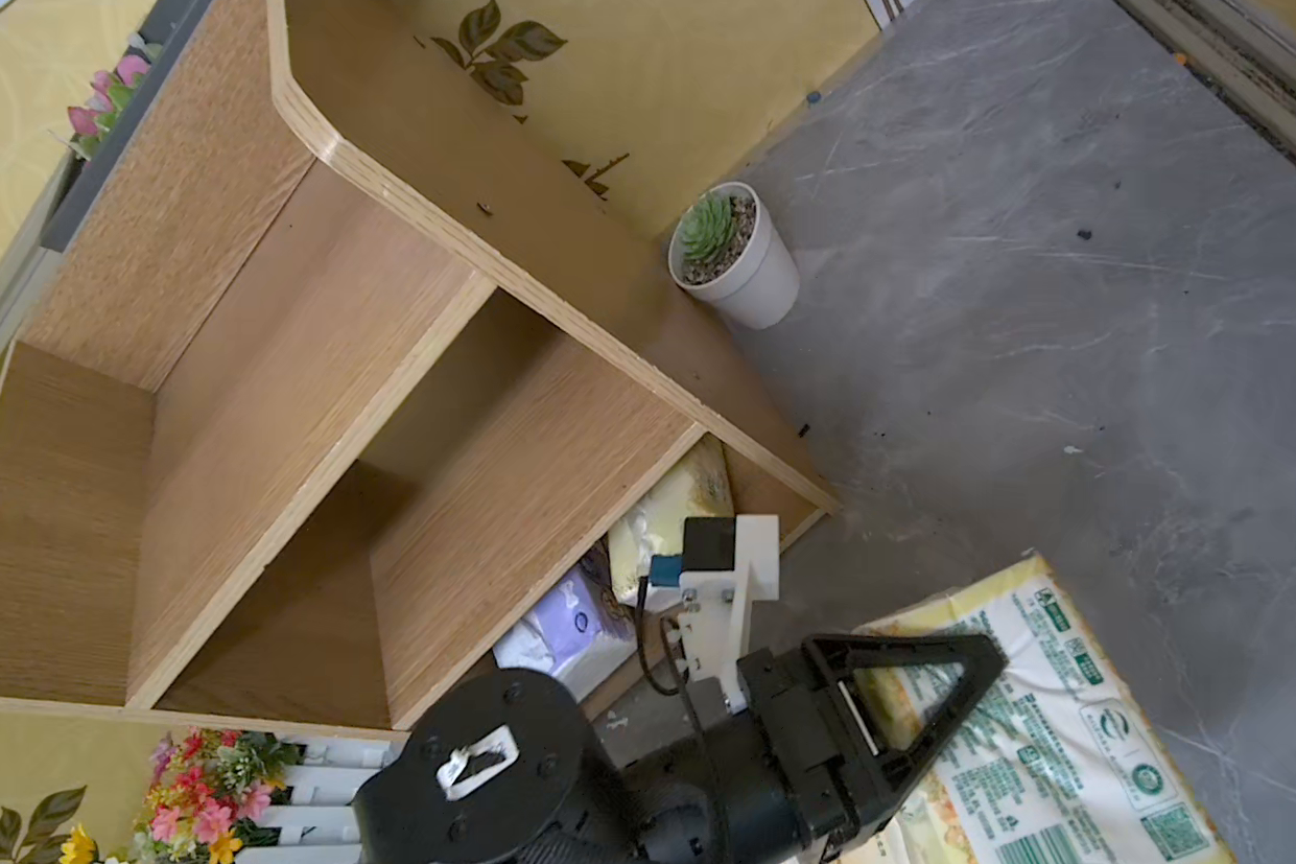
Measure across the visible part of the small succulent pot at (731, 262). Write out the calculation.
Physical span ~ 11.3 cm
Edges: (694, 204), (773, 323)
Span in pixels = sqrt((773 - 694)**2 + (323 - 204)**2) = 143 px
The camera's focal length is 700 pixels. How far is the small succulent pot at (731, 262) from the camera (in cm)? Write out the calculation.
Distance = focal length * physical span / span in pixels = 700 * 11.3 / 143 = 55.3 cm
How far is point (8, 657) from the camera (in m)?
0.348
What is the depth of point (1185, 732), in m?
0.376
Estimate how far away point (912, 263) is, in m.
0.561
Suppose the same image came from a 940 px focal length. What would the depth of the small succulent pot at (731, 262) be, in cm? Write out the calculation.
Distance = focal length * physical span / span in pixels = 940 * 11.3 / 143 = 74.3 cm
